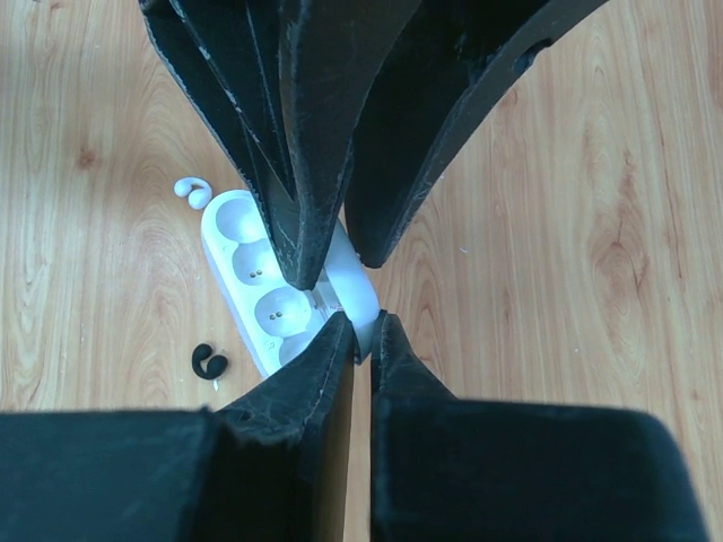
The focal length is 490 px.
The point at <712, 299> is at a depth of 418 mm.
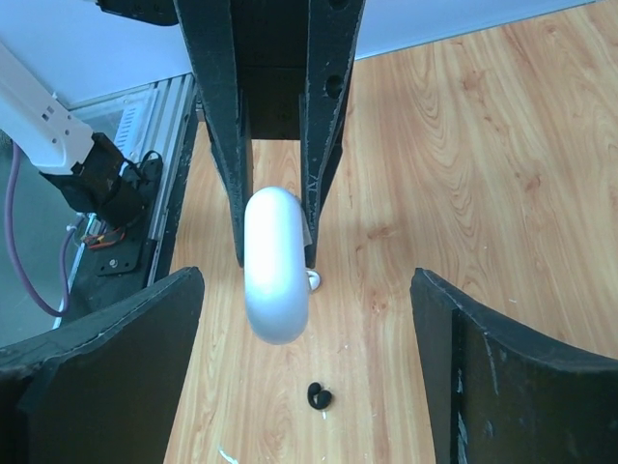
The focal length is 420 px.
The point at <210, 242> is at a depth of 565 mm.
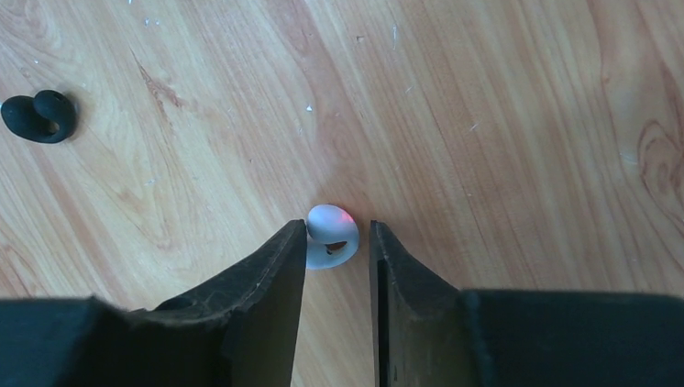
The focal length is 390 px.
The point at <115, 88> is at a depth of 164 mm.
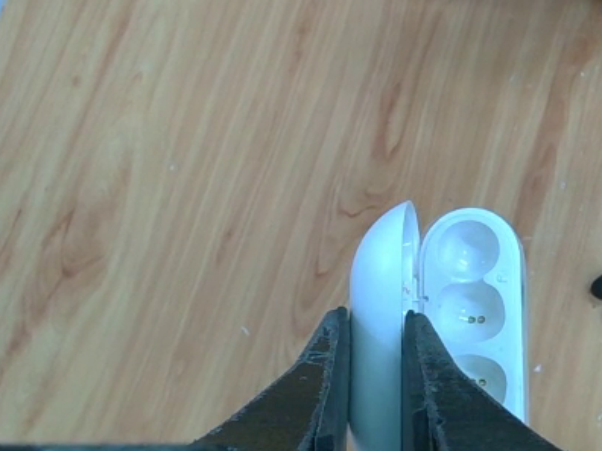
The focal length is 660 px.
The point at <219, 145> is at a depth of 449 mm.
